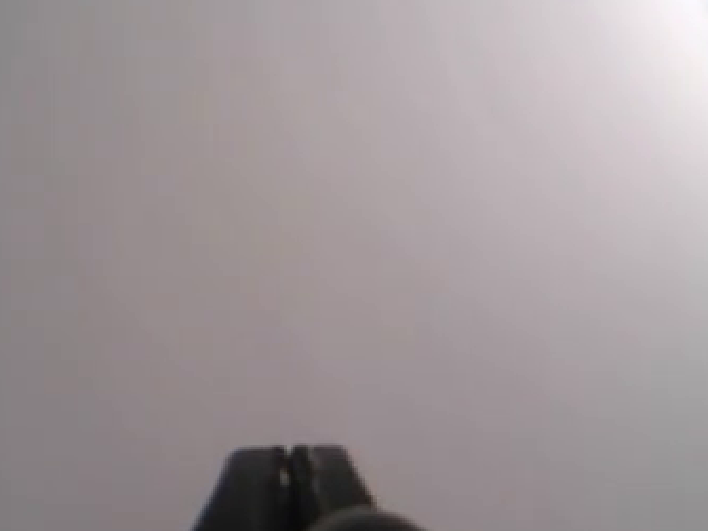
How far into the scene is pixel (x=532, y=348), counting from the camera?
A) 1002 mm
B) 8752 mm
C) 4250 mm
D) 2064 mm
A

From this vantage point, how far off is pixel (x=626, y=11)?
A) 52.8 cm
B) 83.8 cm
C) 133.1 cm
C

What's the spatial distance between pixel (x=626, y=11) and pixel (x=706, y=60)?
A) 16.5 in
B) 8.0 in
B

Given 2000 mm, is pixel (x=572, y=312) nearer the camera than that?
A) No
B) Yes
B

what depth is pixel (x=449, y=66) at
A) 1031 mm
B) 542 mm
A

